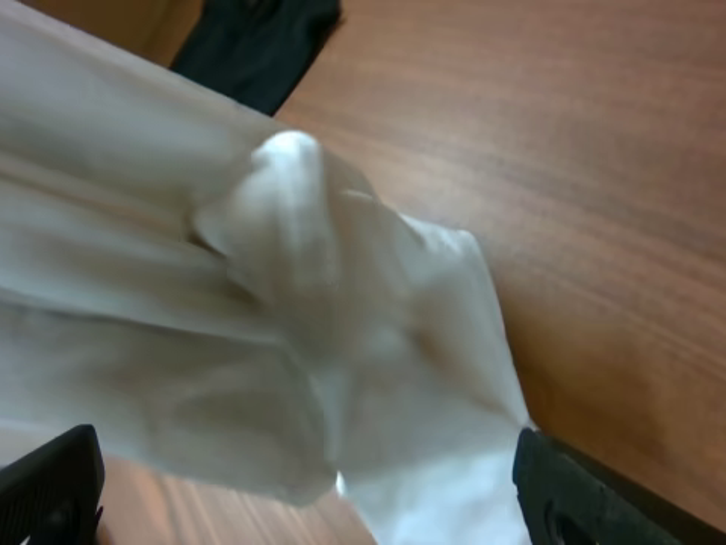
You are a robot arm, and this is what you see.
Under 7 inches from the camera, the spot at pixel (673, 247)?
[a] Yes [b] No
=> b
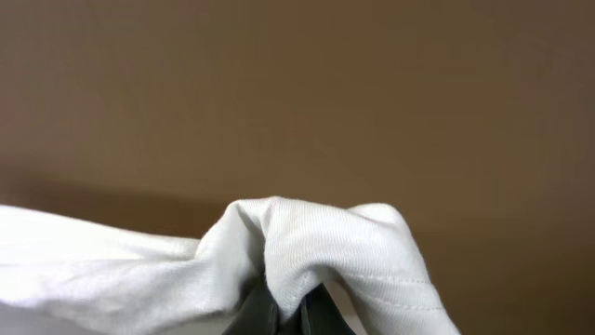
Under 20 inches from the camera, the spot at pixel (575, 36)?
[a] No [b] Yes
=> b
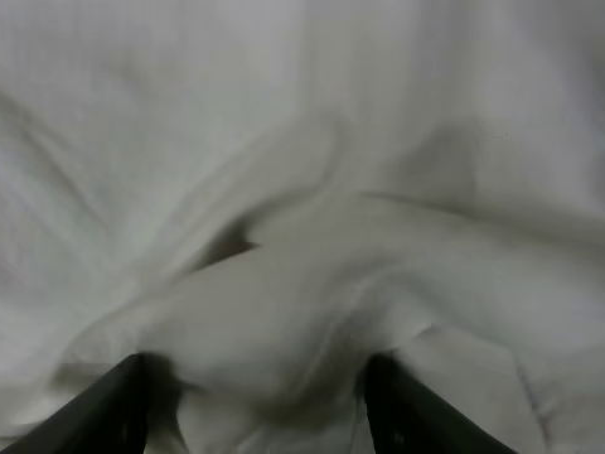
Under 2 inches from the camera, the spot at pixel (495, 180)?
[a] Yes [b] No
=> b
